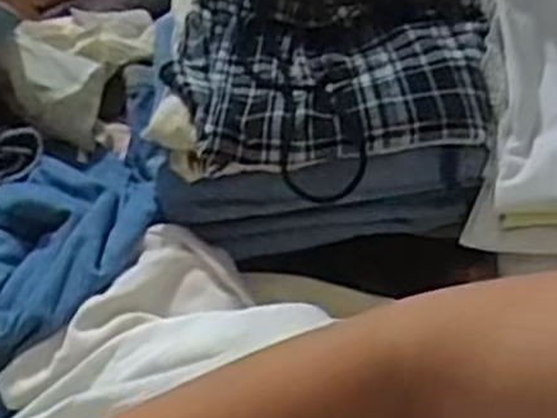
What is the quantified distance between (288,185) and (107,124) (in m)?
0.30

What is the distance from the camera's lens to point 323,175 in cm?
63.4

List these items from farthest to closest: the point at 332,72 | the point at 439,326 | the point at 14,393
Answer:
the point at 332,72
the point at 14,393
the point at 439,326

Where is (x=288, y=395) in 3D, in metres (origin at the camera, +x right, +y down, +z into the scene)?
(0.004, 0.066, 0.315)

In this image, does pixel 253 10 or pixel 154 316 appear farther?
pixel 253 10

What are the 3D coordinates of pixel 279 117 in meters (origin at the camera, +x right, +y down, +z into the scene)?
(0.001, -0.065, 0.625)

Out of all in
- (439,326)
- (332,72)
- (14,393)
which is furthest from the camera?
(332,72)

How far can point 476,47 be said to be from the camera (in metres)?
0.67

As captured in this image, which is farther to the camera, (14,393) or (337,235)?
(337,235)

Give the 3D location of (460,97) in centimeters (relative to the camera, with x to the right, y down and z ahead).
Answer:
(13.1, -8.0, 63.0)

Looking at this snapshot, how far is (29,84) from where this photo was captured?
806 mm

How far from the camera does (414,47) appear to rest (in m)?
0.66

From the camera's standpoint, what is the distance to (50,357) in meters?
0.58

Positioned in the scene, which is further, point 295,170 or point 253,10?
point 253,10

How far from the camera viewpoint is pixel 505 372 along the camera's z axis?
0.30m

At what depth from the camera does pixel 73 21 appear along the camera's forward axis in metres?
0.89

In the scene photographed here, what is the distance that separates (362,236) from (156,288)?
169 millimetres

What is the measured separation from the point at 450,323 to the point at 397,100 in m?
0.34

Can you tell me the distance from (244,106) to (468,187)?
0.584 feet

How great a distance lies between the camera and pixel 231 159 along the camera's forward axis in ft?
2.04

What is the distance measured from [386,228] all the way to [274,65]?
151 mm

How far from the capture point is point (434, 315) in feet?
1.04

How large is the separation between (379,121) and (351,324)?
0.32 m
